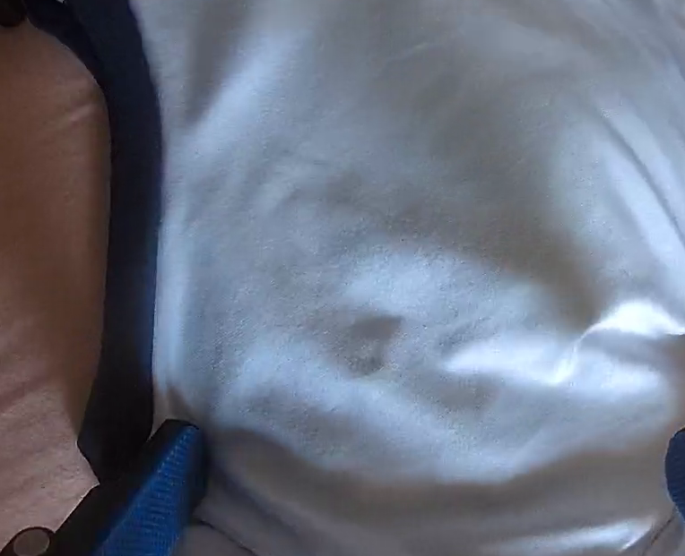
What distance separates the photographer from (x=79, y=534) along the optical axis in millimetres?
72

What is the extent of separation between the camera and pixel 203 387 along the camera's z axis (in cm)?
11.0

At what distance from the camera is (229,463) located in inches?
4.31

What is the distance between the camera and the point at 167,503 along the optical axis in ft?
0.315

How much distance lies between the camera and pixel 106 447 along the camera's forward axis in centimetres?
10.6

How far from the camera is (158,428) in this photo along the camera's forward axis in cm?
10.8

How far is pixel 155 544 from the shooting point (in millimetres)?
89

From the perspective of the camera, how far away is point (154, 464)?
0.313ft
